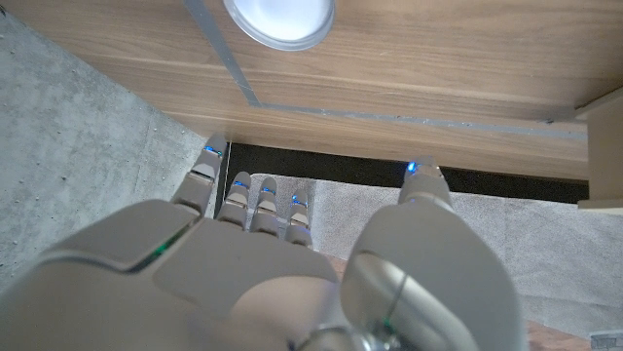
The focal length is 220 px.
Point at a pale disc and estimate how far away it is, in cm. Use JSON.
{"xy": [280, 18], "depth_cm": 17.6}
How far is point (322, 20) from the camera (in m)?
0.175
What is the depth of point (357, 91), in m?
0.277
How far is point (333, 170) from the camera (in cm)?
56.1
